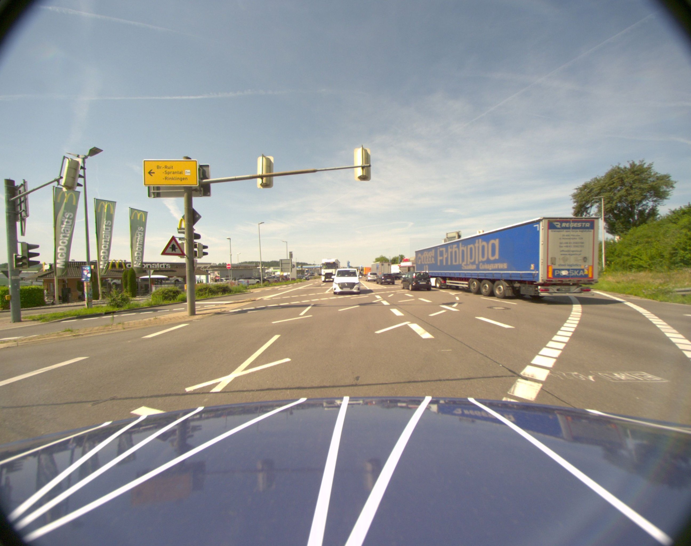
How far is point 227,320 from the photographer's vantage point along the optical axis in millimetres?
9463

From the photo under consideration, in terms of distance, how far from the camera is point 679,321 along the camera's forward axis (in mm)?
7877

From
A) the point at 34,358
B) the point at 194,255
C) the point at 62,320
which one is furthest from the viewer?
the point at 62,320

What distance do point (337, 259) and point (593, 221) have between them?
34.9 metres

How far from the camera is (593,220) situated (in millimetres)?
10047

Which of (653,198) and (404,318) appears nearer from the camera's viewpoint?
(404,318)

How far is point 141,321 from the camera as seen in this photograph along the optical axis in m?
10.2

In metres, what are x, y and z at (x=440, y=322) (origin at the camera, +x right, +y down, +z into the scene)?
(3.07, 1.53, 7.99)

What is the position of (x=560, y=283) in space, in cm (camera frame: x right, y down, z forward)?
(880, 32, 997)

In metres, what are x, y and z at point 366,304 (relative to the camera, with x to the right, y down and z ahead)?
(1.02, 1.50, 12.57)

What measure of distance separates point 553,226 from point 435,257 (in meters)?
12.8

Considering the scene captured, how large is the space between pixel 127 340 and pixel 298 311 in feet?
18.6

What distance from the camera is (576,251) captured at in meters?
9.95

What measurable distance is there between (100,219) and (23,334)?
17817 mm

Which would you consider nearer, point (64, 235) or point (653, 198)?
point (64, 235)

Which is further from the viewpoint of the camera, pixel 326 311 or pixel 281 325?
pixel 326 311

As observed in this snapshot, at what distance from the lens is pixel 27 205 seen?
33.9ft

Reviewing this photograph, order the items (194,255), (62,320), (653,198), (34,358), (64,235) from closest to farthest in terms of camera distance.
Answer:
(34,358)
(194,255)
(62,320)
(64,235)
(653,198)

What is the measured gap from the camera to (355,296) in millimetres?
17022

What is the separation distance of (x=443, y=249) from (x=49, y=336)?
22.6 metres

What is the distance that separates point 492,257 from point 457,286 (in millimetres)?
6647

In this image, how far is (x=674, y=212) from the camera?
77.0ft

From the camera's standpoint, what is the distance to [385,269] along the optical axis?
5140 centimetres
